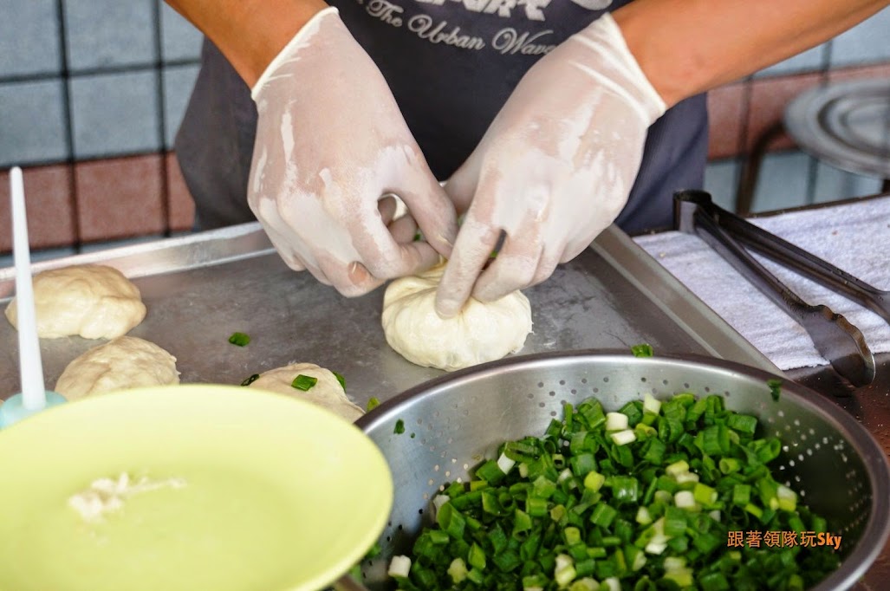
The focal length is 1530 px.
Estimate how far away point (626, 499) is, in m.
0.745
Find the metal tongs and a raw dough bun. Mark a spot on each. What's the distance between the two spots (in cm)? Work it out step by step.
Metal tongs: pixel (800, 262), depth ≈ 91.6 cm
Raw dough bun: pixel (452, 332), depth ≈ 88.3 cm
Difference in the image plane ≈ 21.2 cm
Depth difference = 91.6 - 88.3 = 3.3 cm
Distance = sqrt(difference in the image plane^2 + depth difference^2) = sqrt(21.2^2 + 3.3^2) = 21.5 cm
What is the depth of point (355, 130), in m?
0.828
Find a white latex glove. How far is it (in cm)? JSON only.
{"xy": [551, 166], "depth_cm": 81.7}
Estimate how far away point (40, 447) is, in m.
0.635
